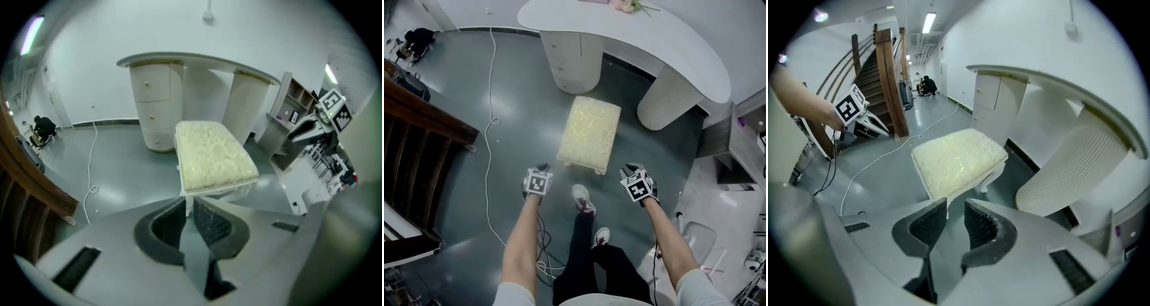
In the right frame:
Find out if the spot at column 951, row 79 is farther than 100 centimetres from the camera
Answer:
Yep.
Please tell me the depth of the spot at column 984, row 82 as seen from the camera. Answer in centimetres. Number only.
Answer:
50.1
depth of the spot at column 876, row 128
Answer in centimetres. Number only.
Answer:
22.5
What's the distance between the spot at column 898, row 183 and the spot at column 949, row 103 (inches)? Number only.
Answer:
93.6
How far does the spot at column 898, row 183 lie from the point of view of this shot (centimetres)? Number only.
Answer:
66.6
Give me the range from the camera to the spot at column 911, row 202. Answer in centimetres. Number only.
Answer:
57.3
